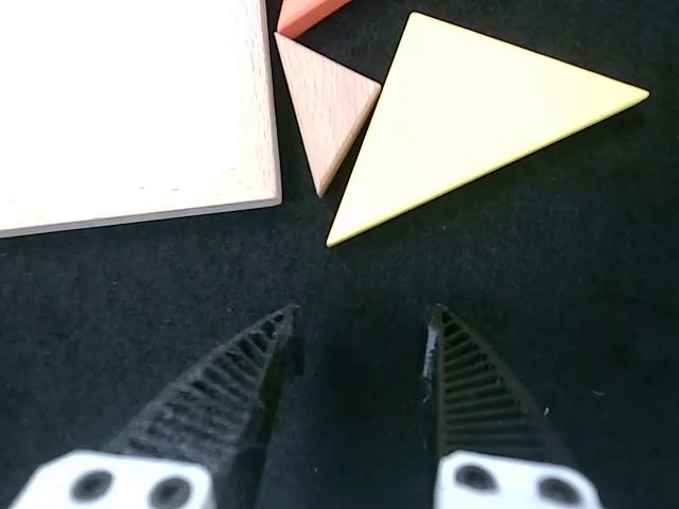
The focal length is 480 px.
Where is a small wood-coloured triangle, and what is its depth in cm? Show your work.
Position in the image: (323, 105)
Edges: (296, 115), (379, 92)
Size in the image = √((379 - 296)² + (115 - 92)²) = 86 px
Physical size ≈ 2.4 cm
Distance = focal length × physical size / size in the image = 480 × 2.4 / 86 = 13.4 cm
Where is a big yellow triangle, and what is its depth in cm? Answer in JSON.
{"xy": [466, 127], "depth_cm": 13.0}
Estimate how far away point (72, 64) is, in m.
0.140
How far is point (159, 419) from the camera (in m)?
0.091
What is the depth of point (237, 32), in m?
0.137
